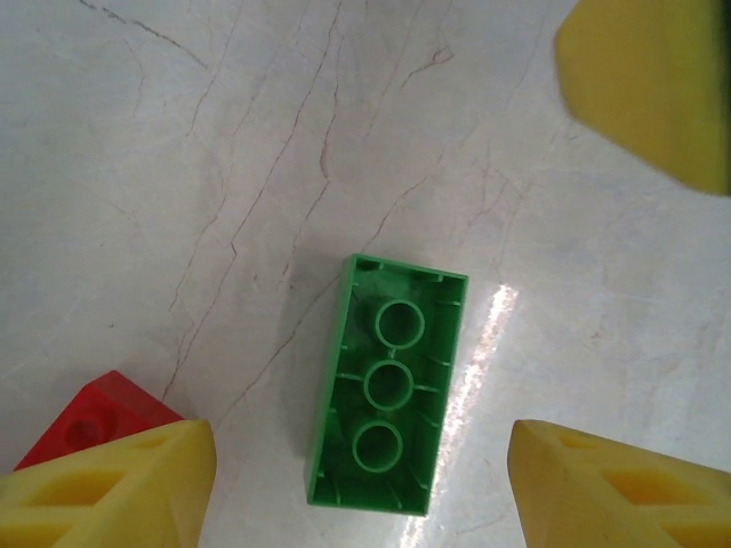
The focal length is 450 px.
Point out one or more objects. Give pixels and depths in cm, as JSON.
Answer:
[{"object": "table", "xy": [170, 137], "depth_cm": 12.7}, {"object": "upturned green lego", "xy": [388, 381], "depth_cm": 12.4}]

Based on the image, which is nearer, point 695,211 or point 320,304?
point 320,304

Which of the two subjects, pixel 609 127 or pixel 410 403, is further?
pixel 410 403

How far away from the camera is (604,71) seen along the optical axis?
0.218 feet

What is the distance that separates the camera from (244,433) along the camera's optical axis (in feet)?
0.425

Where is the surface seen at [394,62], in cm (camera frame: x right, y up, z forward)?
(1.1, 6.7, 14.0)

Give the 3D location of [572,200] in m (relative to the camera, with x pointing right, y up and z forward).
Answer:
(0.072, 0.025, 0.150)

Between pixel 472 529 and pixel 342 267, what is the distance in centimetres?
9.3

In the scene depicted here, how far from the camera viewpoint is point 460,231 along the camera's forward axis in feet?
0.467

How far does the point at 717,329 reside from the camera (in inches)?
6.25

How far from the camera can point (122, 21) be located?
0.126 metres

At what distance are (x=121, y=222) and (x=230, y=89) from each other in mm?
49

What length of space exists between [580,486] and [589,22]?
0.227ft

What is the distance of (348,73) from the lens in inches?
5.40

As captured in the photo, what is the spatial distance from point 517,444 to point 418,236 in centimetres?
7.0

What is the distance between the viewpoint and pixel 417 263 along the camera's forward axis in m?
0.140

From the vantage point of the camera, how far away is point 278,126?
0.133 meters

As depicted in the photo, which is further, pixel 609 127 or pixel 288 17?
pixel 288 17
